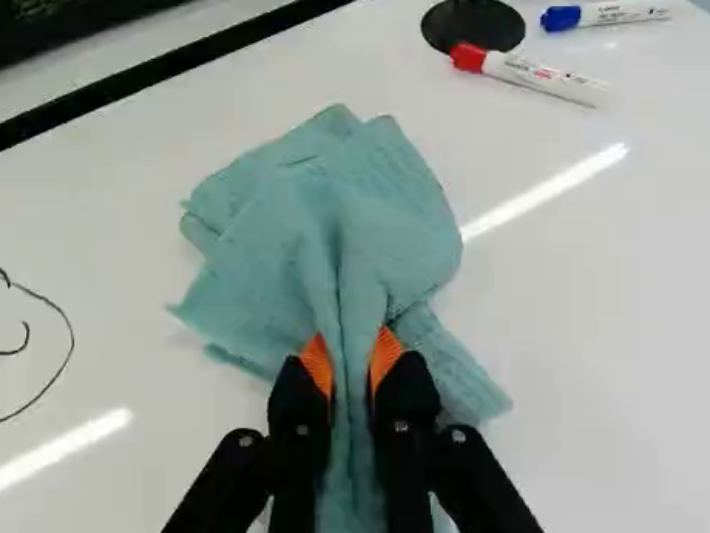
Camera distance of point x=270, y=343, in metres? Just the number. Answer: 0.196
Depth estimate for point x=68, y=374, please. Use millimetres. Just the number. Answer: 211
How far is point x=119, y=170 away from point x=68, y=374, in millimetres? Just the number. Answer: 154
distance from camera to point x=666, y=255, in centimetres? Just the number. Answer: 22.5
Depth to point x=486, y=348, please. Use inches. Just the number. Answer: 8.1
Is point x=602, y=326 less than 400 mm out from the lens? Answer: yes
